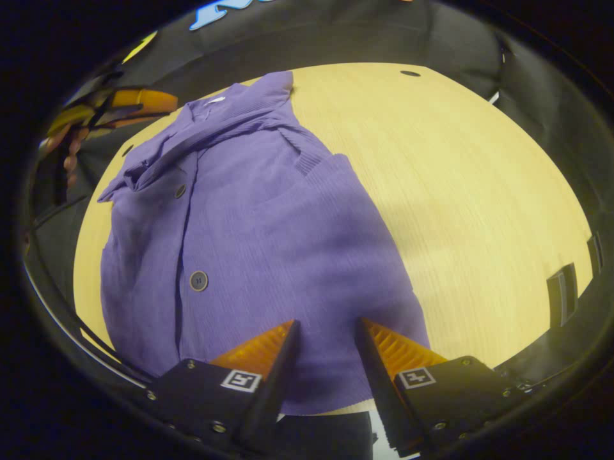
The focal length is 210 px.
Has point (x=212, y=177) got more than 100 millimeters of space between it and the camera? yes
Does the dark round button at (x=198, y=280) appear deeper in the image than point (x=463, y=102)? no
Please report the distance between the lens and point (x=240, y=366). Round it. 8 centimeters
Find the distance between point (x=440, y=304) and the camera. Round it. 11 centimeters
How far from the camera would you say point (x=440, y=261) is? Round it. 13 centimeters
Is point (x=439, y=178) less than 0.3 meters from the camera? yes
